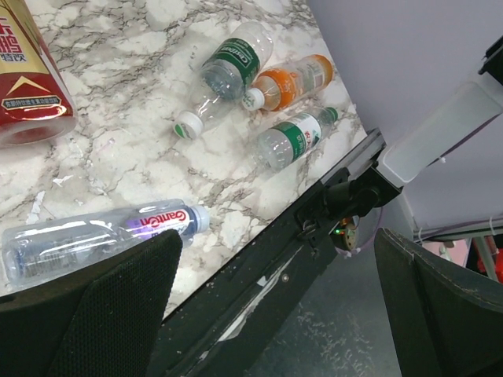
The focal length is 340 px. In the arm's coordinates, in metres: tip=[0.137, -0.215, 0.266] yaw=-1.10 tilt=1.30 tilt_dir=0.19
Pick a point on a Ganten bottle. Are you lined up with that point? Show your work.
Ganten bottle: at (98, 239)
Where the gripper would land if it went straight down: (84, 270)
Gap right in the picture ≈ 0.001 m
Gap up in the picture ≈ 0.026 m
Picture right, in the arm's axes = (cos(yaw), sin(yaw)) = (cos(-1.10), sin(-1.10)) = (0.454, -0.891)
Picture up, in the arm's axes = (-sin(yaw), cos(yaw)) = (0.891, 0.454)
Move = gap right × picture right + gap up × picture up = 0.001 × (0.454, -0.891) + 0.026 × (0.891, 0.454) = (0.024, 0.011) m
Target = tip + move = (0.137, -0.215) + (0.024, 0.011) = (0.161, -0.204) m
Length of the move = √(0.024² + 0.011²) = 0.026 m
Lined up (within 0.02 m)? 0.026 ≥ 0.02, so no
